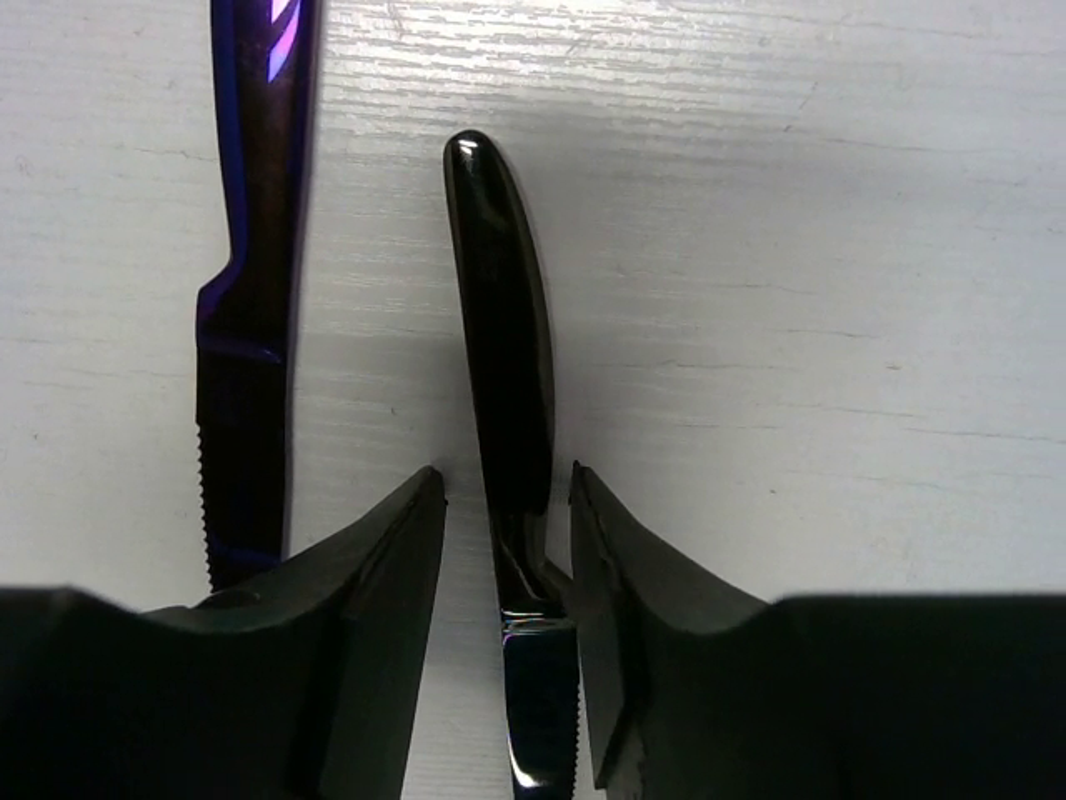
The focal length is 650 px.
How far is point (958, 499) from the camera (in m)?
0.151
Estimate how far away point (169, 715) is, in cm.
4.4
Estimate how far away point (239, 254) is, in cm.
12.7
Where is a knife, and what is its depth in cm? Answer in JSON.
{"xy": [264, 40], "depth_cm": 11.3}
